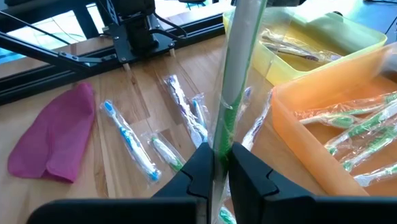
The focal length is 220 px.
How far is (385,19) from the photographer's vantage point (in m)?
2.064

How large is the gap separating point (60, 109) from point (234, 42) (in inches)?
16.26

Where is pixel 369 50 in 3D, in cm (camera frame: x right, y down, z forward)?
(26.7, -9.7, 33.8)

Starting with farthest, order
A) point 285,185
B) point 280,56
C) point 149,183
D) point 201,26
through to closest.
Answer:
point 201,26
point 280,56
point 149,183
point 285,185

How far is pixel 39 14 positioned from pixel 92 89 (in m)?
0.463

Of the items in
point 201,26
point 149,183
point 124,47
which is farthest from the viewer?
point 201,26

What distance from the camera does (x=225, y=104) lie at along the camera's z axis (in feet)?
0.277

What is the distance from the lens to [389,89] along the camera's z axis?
359 mm

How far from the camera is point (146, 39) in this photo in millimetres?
481

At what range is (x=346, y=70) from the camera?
337 mm

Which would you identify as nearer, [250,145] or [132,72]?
[250,145]

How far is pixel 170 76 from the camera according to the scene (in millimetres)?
441

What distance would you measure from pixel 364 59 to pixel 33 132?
1.806 feet

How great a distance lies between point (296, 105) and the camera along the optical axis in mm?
339

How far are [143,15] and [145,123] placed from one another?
228mm

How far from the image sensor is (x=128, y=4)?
418 mm

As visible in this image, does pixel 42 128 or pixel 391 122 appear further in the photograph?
pixel 42 128

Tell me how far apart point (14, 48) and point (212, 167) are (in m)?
0.470

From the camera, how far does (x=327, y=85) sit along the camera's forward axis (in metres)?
0.343

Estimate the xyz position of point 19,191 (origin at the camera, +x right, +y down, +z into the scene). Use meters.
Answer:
(-0.250, 0.111, 0.307)

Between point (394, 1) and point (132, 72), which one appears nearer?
point (132, 72)

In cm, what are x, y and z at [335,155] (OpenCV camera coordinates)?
(17.8, 5.7, 28.3)

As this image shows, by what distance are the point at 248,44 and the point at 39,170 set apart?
0.369 meters
